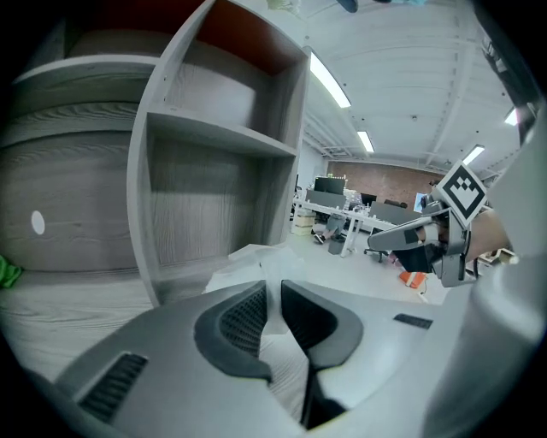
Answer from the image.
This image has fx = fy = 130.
Could you estimate how far the spot at pixel <314, 205> is from the camera?
2.33 m.
Not the pixel distance, the real one: how far is the spot at pixel <268, 203> from the spot at pixel <314, 205>?
2.17 m.
Which is more close to camera, the spot at pixel <318, 149> or the spot at pixel <368, 139>?
The spot at pixel <368, 139>.
Estimate the extra distance from the camera to the spot at pixel <379, 264> compared with the spot at pixel <255, 165>.
1.53 m.
